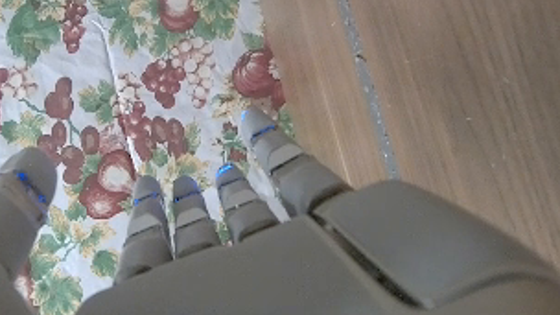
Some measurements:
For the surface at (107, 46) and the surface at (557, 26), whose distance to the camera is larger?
the surface at (107, 46)

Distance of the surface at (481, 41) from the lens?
~0.195 m

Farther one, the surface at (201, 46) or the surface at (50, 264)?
the surface at (201, 46)

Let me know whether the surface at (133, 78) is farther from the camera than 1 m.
no

